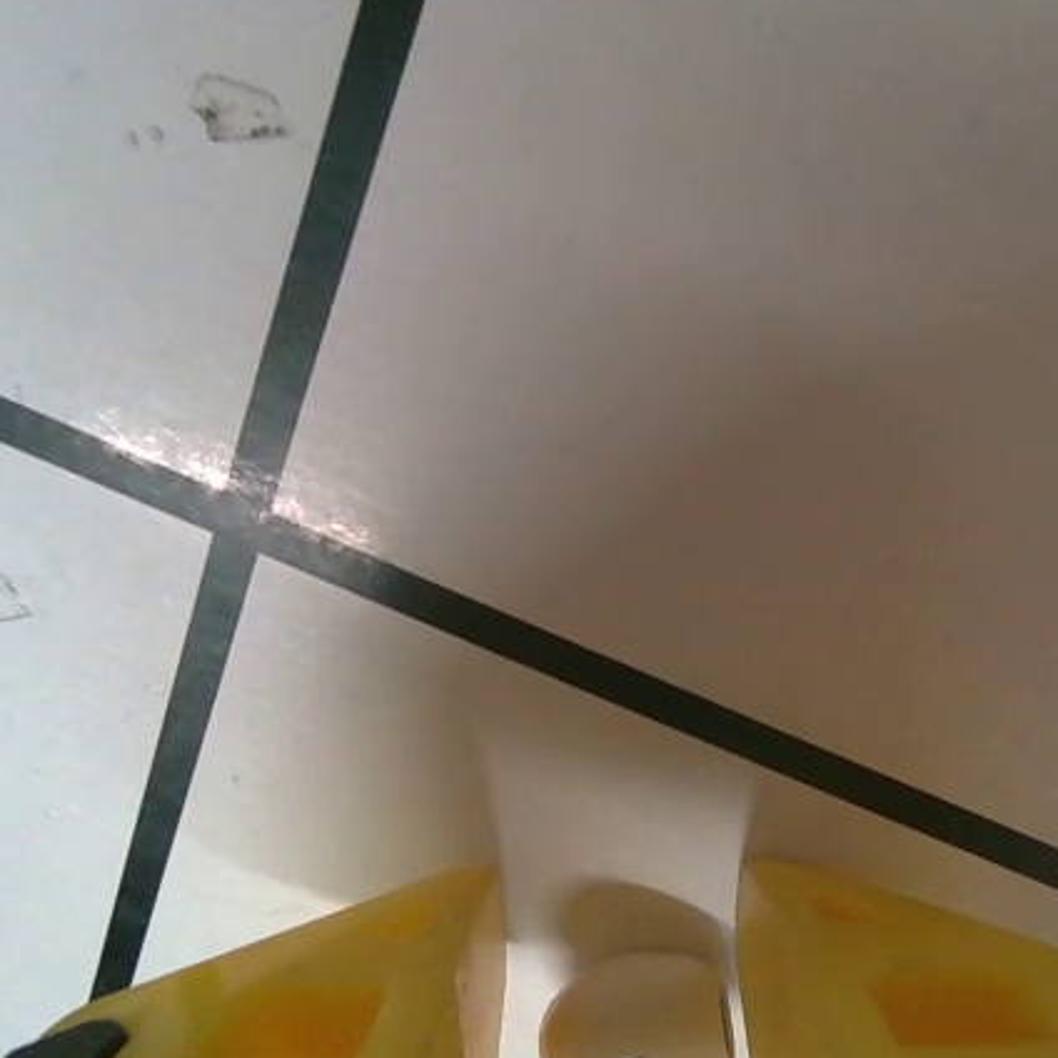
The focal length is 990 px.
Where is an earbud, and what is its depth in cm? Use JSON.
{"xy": [640, 1029], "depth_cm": 9.3}
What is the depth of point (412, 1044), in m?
0.061
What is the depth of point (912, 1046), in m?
0.060
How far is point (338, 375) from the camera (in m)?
0.074
